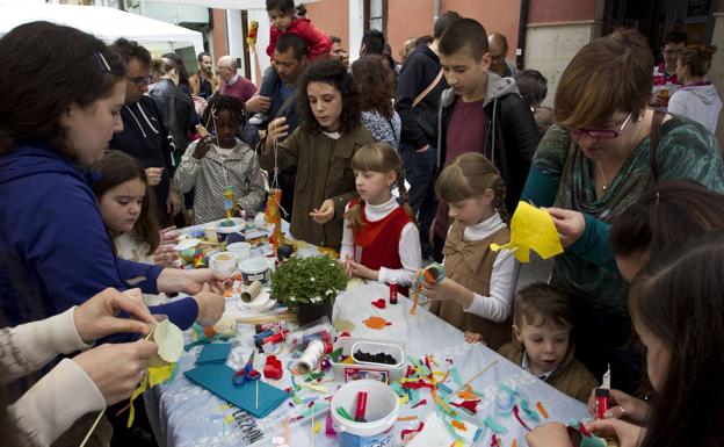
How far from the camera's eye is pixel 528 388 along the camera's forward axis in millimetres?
1372

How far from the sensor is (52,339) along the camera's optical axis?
1.07m

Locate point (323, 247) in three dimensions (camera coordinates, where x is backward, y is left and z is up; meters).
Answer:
(-2.51, 0.21, -0.13)

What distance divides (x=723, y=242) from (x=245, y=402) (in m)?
1.18

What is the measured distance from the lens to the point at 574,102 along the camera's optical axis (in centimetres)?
135

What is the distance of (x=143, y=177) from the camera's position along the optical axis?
208 centimetres

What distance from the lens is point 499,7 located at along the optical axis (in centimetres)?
759

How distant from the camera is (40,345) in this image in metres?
1.06

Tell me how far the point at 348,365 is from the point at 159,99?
12.8 ft

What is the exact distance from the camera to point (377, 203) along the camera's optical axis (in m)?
2.28

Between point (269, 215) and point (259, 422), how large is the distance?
4.11 ft

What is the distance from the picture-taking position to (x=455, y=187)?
1.89 m

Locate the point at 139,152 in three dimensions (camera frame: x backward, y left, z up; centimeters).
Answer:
(-321, 153, 49)

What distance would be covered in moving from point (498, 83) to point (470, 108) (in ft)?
0.68

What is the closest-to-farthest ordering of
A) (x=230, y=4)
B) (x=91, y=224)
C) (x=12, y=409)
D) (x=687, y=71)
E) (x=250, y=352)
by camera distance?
(x=12, y=409) < (x=91, y=224) < (x=250, y=352) < (x=687, y=71) < (x=230, y=4)

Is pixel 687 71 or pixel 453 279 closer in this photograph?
pixel 453 279

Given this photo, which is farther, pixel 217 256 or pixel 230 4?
pixel 230 4

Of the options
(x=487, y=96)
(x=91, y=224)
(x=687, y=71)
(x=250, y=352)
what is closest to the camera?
(x=91, y=224)

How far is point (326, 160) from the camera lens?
8.38ft

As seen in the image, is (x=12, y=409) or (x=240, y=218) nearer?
(x=12, y=409)

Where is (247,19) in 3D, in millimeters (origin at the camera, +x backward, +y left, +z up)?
(-13805, 3394, 6064)

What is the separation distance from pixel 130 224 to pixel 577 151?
1815 mm

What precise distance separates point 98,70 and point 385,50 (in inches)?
213
